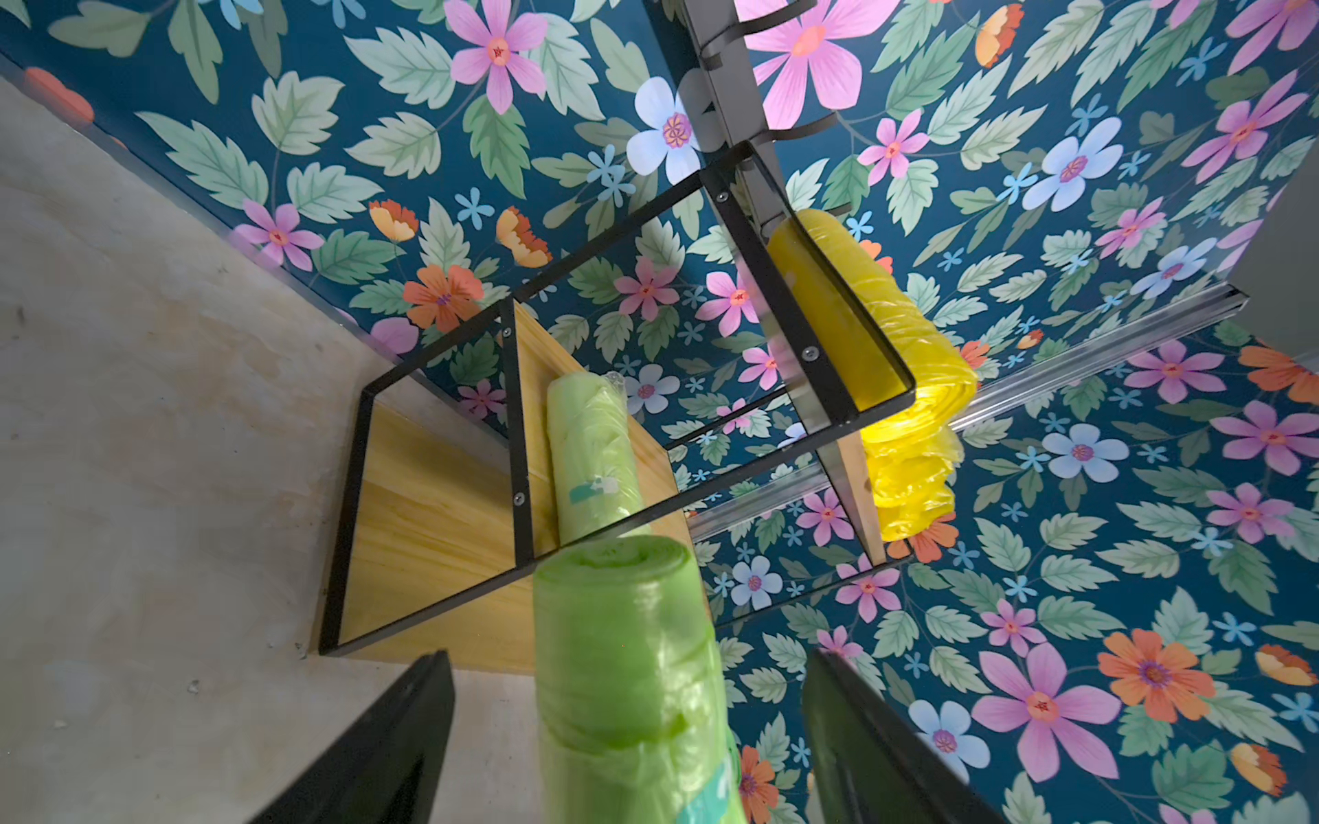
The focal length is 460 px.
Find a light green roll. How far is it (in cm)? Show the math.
Location: (598, 490)
Edge pixels: (552, 460), (632, 451)
Size in pixels = √((632 − 552)² + (460 − 451)²) = 81 px
Real size ≈ 5.1 cm
Depth = focal length × real size / size in pixels = 460 × 5.1 / 81 = 29.0 cm
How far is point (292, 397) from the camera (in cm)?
35.6
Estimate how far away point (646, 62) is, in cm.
36.3
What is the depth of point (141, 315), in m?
0.287
